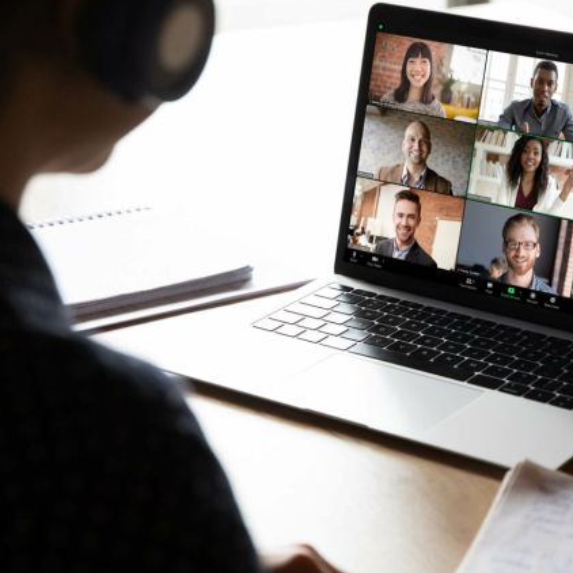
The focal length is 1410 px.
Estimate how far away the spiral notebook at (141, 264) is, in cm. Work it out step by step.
Opposite edges: (53, 273), (236, 237)
Real size ≈ 17.0 cm
Apparent size = √((236 − 53)² + (273 − 237)²) = 187 px
Distance from the camera = focal length × real size / apparent size = 1410 × 17.0 / 187 = 128.2 cm
